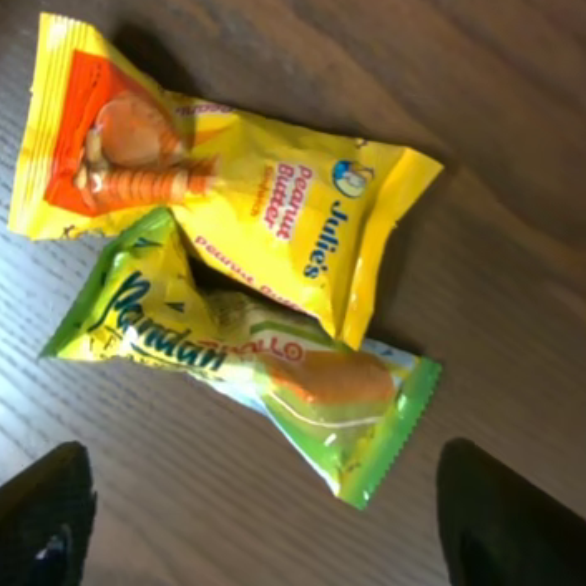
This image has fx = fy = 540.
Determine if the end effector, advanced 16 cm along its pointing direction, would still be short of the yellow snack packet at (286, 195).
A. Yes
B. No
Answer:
B
